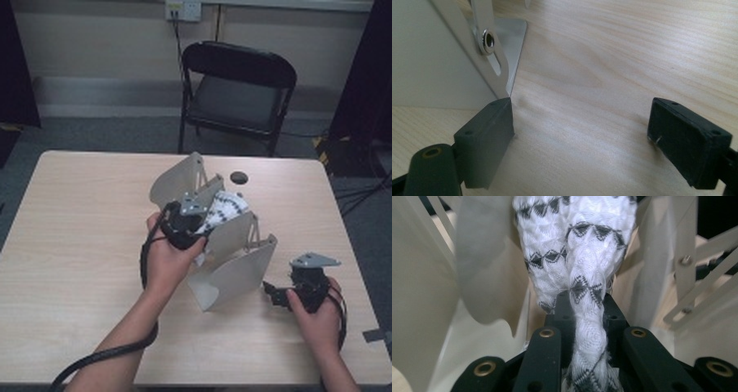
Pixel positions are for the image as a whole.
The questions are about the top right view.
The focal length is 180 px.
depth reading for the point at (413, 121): 107mm
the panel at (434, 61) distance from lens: 69mm
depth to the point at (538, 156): 97mm
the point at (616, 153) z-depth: 98mm
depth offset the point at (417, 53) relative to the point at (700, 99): -47mm
